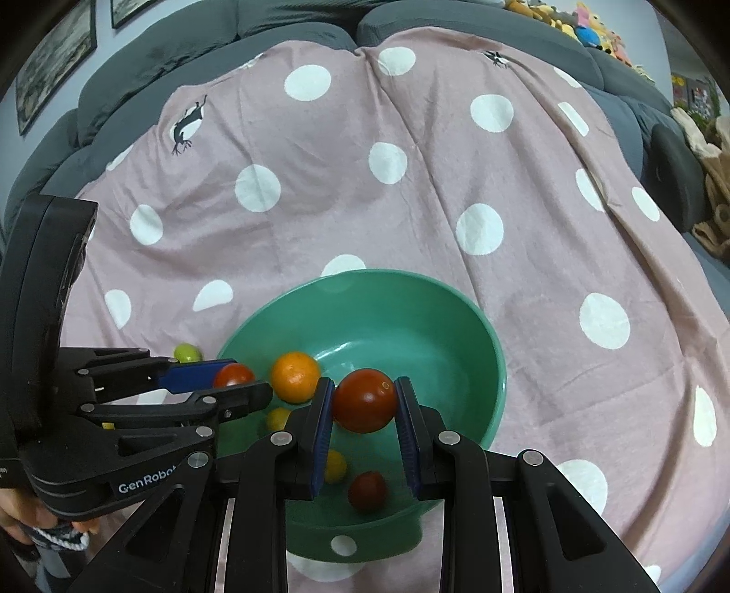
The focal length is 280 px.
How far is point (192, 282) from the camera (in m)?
0.39
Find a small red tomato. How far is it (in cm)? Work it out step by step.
Pixel: (366, 400)
Edges: (365, 368), (365, 433)
Span in pixels = 433 - 368 = 65 px
Physical span ~ 2.6 cm
Distance = focal length * physical span / span in pixels = 280 * 2.6 / 65 = 11.2 cm
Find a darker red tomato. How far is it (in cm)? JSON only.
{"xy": [368, 489], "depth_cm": 15.7}
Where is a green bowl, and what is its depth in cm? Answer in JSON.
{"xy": [401, 324], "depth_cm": 25.4}
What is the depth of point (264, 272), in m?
0.40
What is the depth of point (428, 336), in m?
0.24
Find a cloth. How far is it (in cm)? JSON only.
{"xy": [452, 157], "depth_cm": 33.3}
